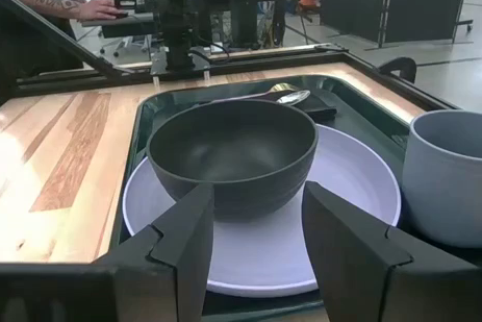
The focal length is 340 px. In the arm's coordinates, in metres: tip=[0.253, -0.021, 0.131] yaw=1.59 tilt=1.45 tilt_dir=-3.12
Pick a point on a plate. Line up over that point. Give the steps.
Plate: at (259, 264)
Going straight down, the gripper lands: below the image
Gap right in the image ≈ 0.012 m
Gap up in the image ≈ 0.101 m
Image right, in the arm's axes = (cos(yaw), sin(yaw)) = (cos(1.59), sin(1.59)) = (-0.019, 1.000)
Image up, in the arm's axes = (-sin(yaw), cos(yaw)) = (-1.000, -0.019)
Move = gap right · image right + gap up · image up = 0.012 · (-0.019, 1.000) + 0.101 · (-1.000, -0.019) = (-0.101, 0.010) m
Goal = tip + move = (0.253, -0.021) + (-0.101, 0.010) = (0.152, -0.011) m
Length of the move = √((-0.101)² + 0.010²) = 0.101 m
Lined up before the move (within 0.02 m)? 0.101 ≥ 0.02, so no
